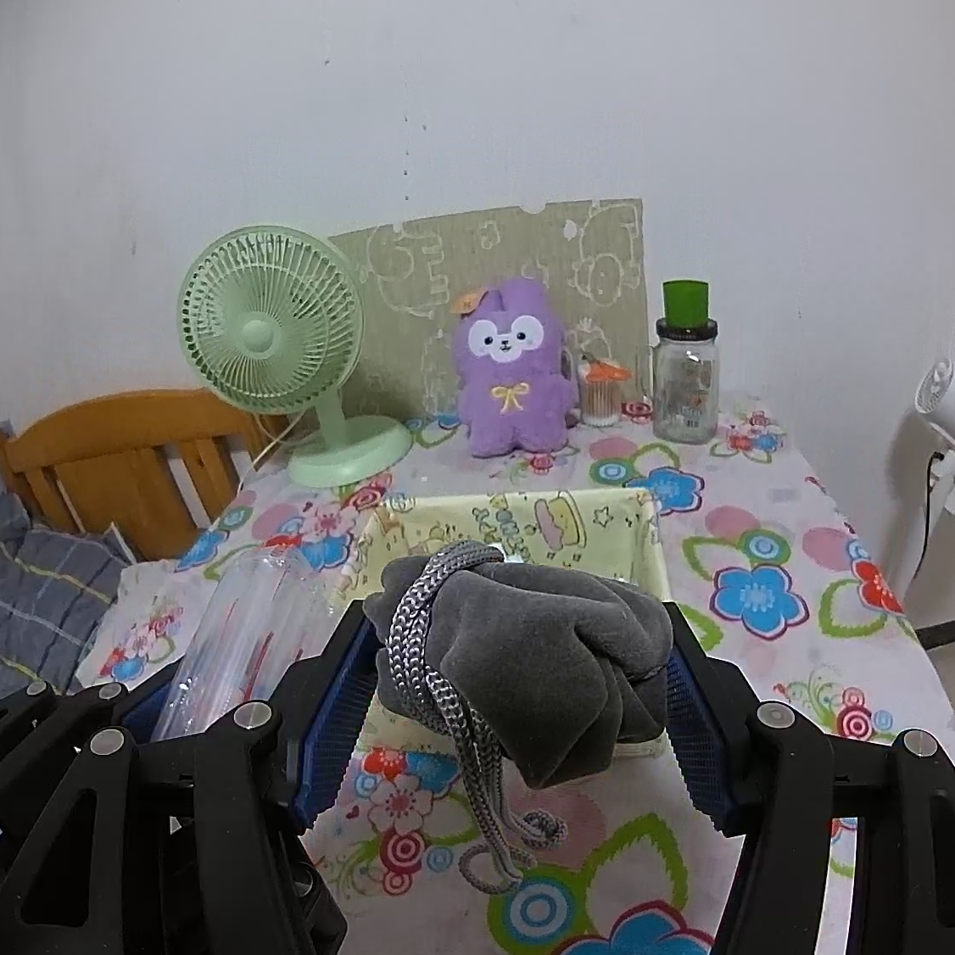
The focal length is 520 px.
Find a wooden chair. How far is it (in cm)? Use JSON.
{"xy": [120, 466], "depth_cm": 81.5}
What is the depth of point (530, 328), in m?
0.607
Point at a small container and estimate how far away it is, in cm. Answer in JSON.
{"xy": [600, 390], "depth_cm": 63.2}
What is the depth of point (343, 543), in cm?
50.8
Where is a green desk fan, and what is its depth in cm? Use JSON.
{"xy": [281, 356], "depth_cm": 48.7}
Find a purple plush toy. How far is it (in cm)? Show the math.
Location: (512, 370)
Edge pixels: (458, 372), (564, 360)
Size in pixels = √((564 − 458)² + (372 − 360)²) = 107 px
Actual size ≈ 12.8 cm
Depth = focal length × actual size ÷ size in pixels = 520 × 12.8 ÷ 107 = 62.2 cm
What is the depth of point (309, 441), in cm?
68.8
